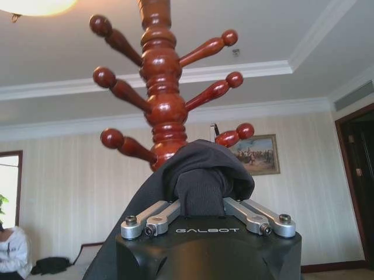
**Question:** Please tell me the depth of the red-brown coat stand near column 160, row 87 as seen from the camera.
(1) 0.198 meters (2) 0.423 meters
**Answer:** 2

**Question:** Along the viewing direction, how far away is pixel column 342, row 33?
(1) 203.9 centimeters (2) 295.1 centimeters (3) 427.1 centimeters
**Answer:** 1

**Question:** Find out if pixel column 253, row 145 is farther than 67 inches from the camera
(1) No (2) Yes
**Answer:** 2

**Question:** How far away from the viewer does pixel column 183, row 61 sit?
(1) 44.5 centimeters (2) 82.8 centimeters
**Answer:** 1

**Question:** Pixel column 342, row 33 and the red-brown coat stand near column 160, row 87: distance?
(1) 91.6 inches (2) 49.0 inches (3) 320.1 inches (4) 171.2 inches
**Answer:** 1

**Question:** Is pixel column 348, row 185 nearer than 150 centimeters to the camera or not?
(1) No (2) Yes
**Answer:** 1

